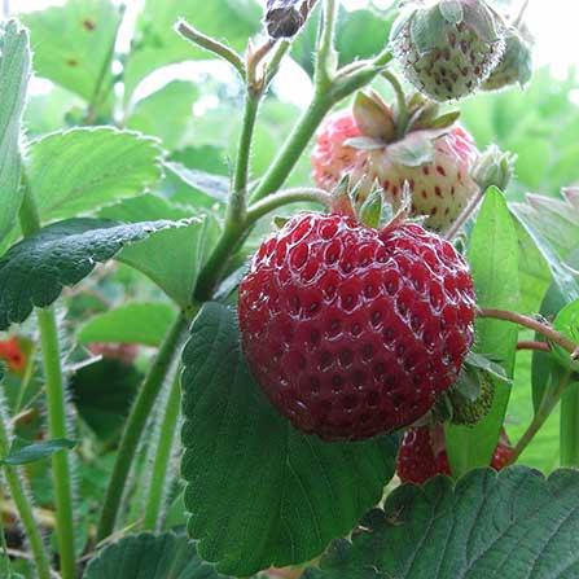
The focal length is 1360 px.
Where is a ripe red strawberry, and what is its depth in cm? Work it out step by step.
Location: (355, 323)
Opposite edges: (241, 325), (472, 320)
Apparent span = sqrt((472 - 241)^2 + (325 - 320)^2) = 231 px
True span: about 3.3 cm
Depth = focal length * true span / apparent span = 1360 * 3.3 / 231 = 19.4 cm
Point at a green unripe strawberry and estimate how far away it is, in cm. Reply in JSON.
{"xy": [512, 64], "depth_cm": 22.9}
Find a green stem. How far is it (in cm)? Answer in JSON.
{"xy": [55, 419], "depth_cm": 23.1}
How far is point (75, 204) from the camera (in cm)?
23.8
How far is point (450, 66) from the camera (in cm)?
20.8
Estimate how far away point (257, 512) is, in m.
0.197
